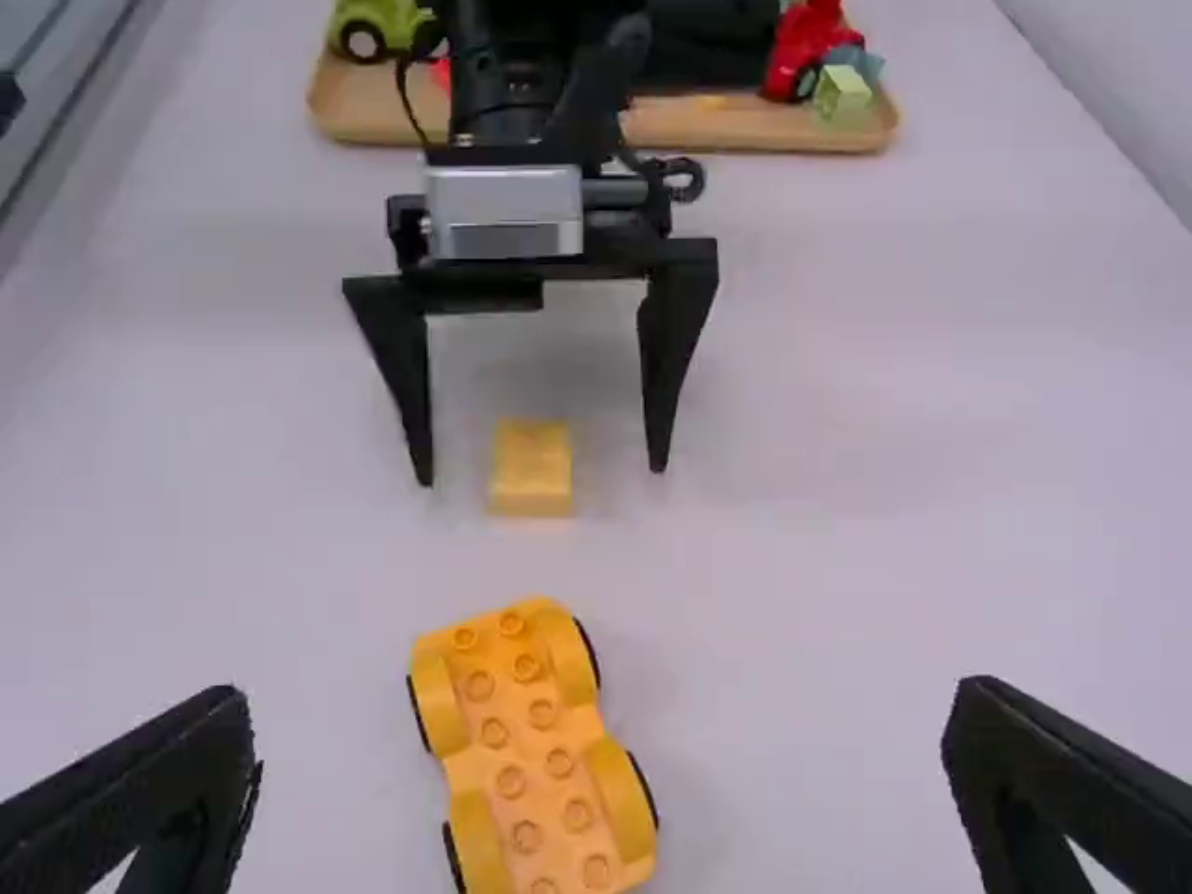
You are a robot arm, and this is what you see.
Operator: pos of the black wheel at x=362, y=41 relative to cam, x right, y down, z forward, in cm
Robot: (-15.6, -27.3, 47.8)
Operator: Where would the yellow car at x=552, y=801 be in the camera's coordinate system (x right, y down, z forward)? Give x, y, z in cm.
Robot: (-1.4, 10.3, 21.6)
